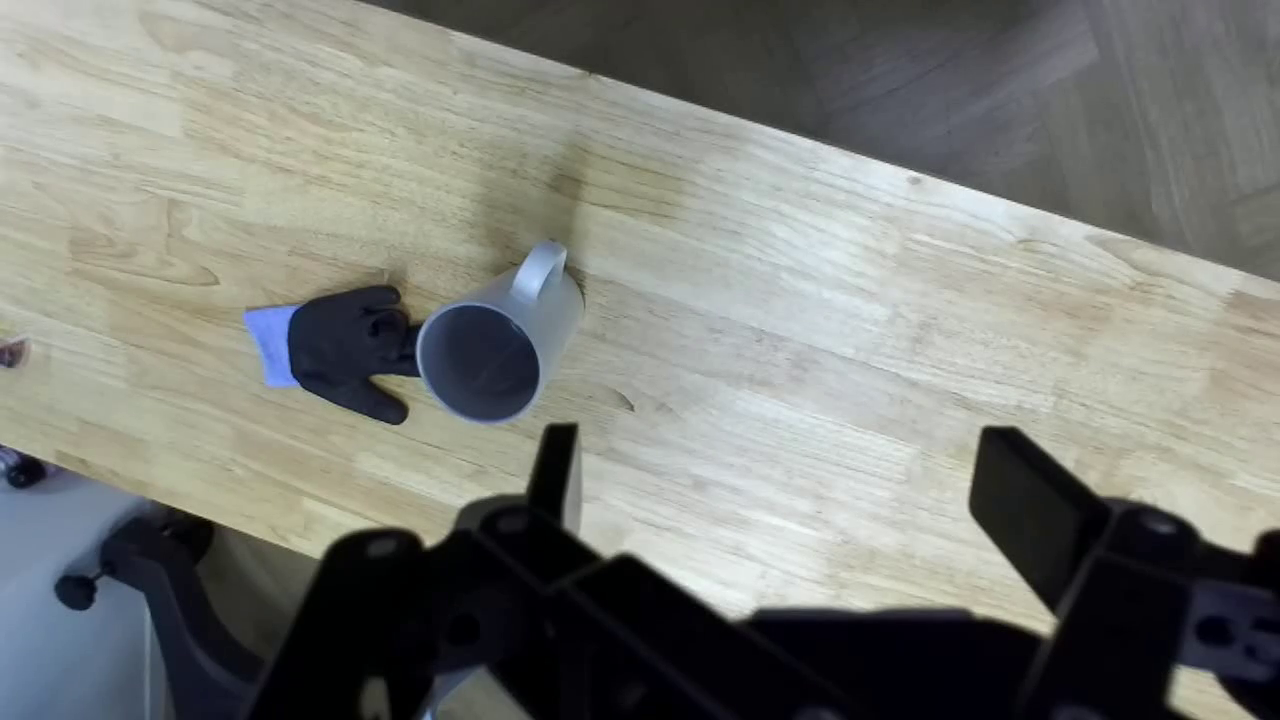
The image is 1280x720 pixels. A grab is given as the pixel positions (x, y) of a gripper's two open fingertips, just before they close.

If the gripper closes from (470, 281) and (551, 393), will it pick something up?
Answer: Yes

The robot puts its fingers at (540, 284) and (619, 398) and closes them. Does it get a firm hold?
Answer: No

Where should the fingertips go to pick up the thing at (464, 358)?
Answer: [[471, 280], [550, 394]]

